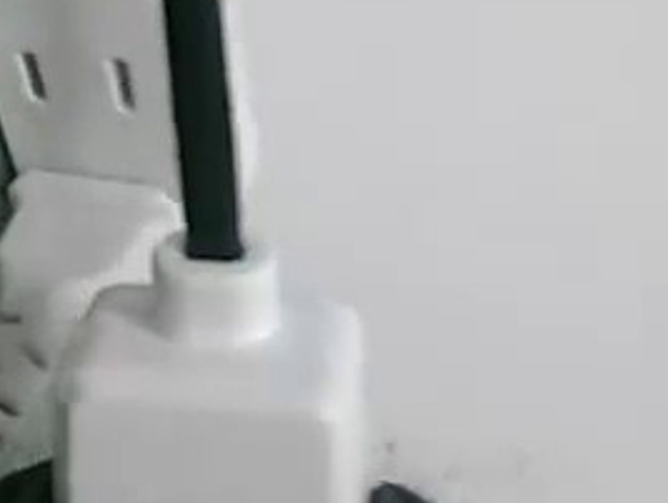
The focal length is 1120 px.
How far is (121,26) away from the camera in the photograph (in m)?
0.125

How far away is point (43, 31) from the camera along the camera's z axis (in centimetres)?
12.6

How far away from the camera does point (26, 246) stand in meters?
0.133

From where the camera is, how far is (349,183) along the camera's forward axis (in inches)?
10.22

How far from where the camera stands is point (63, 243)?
0.437 ft

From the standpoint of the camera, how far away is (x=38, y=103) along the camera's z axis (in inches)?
5.24

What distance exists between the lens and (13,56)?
12.9 centimetres

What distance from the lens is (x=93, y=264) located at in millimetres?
131
